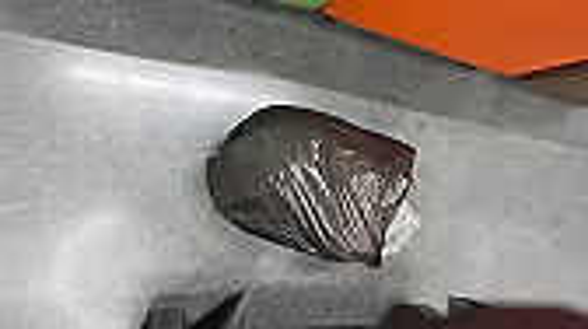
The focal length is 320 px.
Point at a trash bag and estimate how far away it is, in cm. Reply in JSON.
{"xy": [292, 187], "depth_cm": 48.5}
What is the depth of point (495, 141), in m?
1.008
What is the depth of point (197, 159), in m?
0.642
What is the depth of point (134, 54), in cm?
59.9
